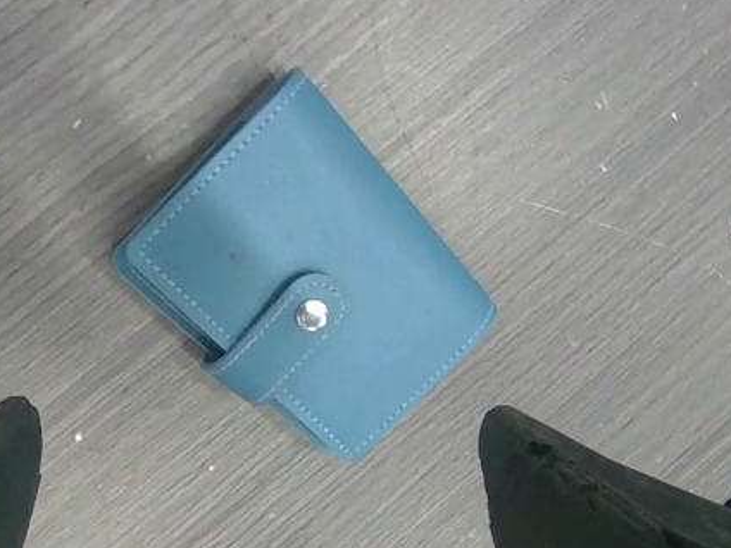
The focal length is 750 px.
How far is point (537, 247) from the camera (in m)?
0.266
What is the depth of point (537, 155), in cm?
25.7
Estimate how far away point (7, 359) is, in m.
0.220
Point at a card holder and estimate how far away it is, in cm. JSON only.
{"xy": [287, 254], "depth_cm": 21.6}
